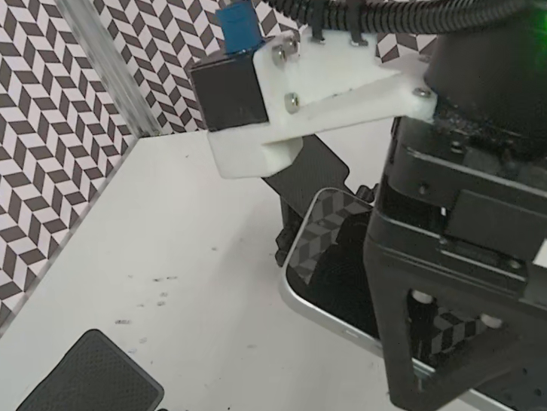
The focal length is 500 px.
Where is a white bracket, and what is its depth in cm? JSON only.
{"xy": [328, 87], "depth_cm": 18.2}
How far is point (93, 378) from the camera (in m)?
0.327
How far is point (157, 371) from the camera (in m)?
0.450
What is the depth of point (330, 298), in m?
0.198
